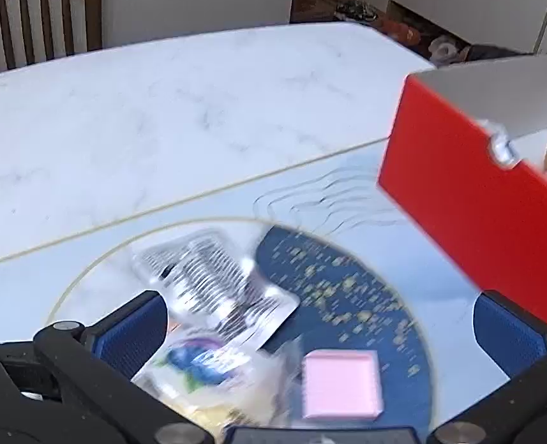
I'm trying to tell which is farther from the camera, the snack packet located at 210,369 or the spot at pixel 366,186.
The spot at pixel 366,186
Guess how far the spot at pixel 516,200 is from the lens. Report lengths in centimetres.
27.9cm
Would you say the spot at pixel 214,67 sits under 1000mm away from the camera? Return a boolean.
True
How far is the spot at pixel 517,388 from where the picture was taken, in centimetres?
6.9cm
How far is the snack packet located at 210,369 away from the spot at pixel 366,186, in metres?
0.238m
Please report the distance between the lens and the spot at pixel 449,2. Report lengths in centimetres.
217.5cm
